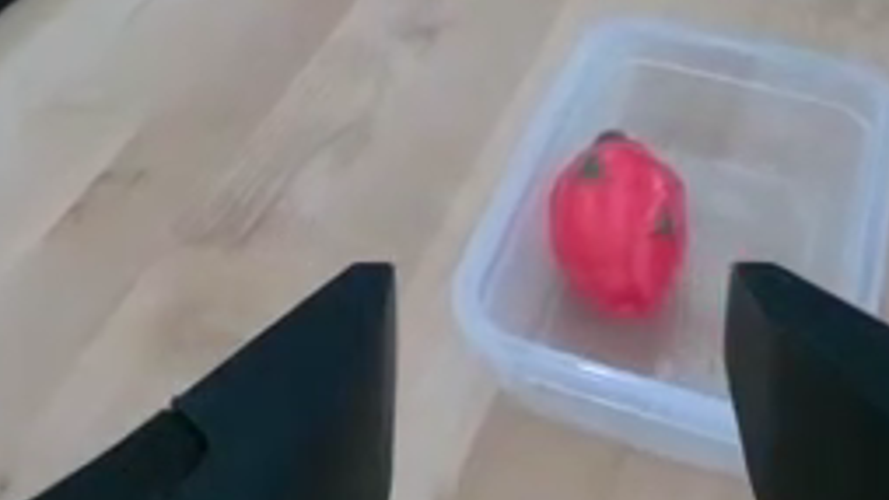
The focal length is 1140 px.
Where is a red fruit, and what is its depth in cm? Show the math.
Position in the image: (617, 190)
Edges: (563, 171), (674, 282)
Apparent size = √((674 − 563)² + (282 − 171)²) = 157 px
Actual size ≈ 5.3 cm
Depth = focal length × actual size / apparent size = 1140 × 5.3 / 157 = 38.5 cm
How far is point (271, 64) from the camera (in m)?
0.51
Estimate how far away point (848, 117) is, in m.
0.42
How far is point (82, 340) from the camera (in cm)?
39.4
